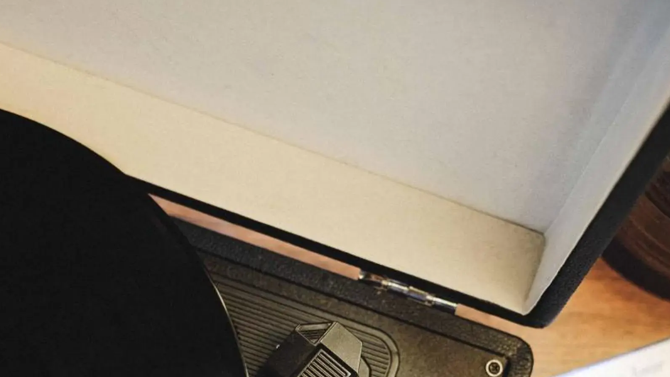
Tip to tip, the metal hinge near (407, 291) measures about 4 cm.
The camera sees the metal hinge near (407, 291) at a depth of 47 cm.
